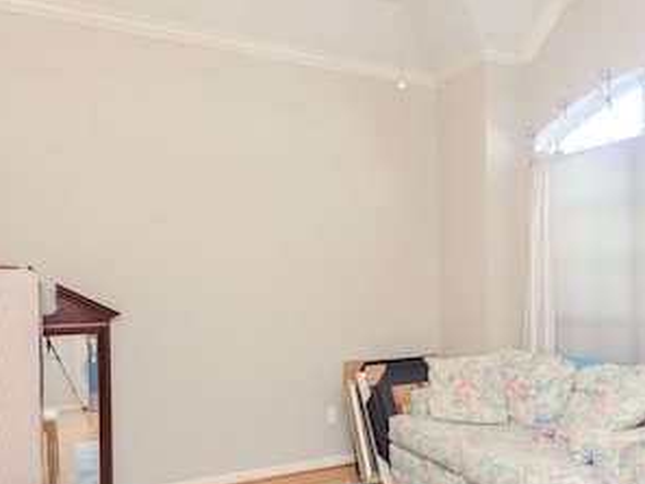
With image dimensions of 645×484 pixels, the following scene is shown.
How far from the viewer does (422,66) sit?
16.2 feet

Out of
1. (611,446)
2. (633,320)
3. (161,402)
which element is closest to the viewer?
(611,446)

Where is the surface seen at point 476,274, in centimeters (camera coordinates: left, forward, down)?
(-111, 446, 23)

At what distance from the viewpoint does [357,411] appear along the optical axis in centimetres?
421

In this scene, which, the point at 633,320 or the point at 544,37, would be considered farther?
the point at 544,37

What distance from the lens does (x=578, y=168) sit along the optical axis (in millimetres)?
3813

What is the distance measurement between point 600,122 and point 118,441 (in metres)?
3.52

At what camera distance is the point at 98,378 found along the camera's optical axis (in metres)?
4.01

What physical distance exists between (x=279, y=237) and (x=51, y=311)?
1.42m

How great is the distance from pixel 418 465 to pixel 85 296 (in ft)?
7.08

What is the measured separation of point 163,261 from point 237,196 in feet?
2.05

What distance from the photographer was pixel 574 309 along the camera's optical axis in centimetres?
384

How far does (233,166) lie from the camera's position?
440 centimetres

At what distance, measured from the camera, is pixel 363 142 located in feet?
15.6

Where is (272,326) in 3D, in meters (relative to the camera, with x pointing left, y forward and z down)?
(0.31, 4.42, 0.58)

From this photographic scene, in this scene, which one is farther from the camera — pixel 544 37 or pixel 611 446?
pixel 544 37

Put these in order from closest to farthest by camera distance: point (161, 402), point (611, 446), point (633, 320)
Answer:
point (611, 446) < point (633, 320) < point (161, 402)

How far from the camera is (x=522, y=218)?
4355 millimetres

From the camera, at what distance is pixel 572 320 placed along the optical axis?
3849 mm

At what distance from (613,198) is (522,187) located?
882 millimetres

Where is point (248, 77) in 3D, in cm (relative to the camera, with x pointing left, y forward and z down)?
(45, 447, -108)

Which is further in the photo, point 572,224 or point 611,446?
point 572,224

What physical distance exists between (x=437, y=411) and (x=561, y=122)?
2048mm
